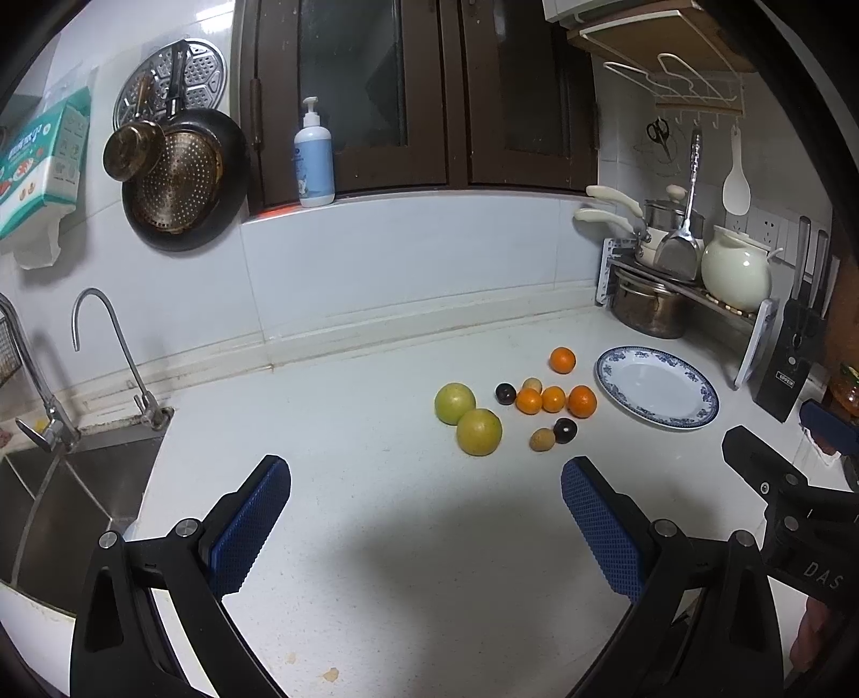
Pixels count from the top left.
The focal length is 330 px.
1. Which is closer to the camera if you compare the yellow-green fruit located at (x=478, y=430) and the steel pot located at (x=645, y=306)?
the yellow-green fruit
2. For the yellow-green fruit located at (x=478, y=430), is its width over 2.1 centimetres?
yes
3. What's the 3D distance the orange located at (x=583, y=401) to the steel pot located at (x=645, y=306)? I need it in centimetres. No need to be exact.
34 centimetres
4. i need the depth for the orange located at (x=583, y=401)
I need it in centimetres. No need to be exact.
37 centimetres
